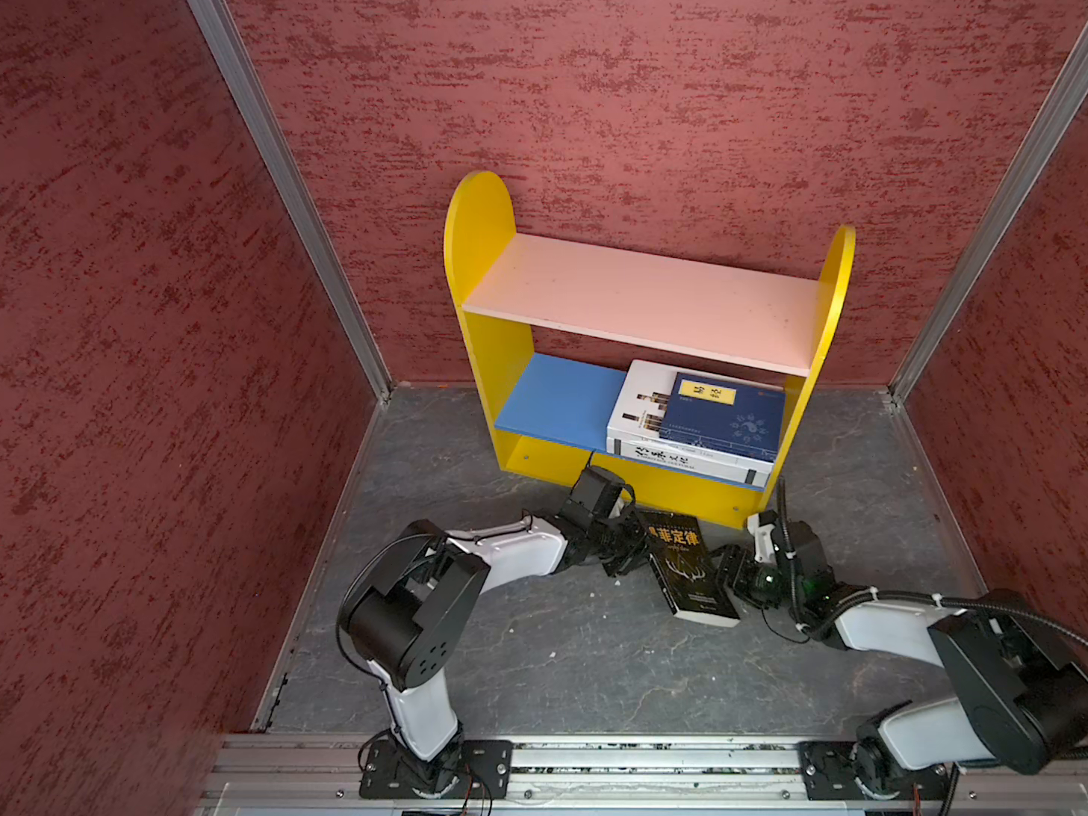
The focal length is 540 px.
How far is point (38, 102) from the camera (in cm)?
52.1
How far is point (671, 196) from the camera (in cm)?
92.9
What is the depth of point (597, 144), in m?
0.864
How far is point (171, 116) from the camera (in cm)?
68.5
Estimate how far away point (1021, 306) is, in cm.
92.3
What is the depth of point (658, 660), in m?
0.854
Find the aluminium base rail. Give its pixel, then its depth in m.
(651, 796), 0.742 m
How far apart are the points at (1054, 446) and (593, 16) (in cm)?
93.2
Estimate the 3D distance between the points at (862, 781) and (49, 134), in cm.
119.2
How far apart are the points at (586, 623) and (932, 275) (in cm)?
93.7
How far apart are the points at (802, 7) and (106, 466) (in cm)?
102.5
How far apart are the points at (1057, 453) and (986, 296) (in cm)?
33.8
